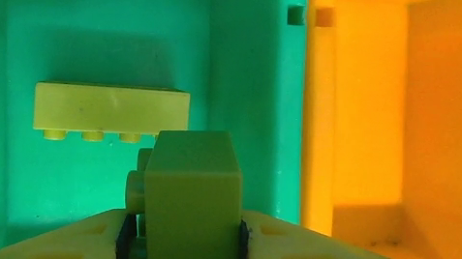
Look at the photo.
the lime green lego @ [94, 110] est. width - 19 millimeters
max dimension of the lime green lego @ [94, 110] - 62 millimeters
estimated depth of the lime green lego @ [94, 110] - 154 millimeters
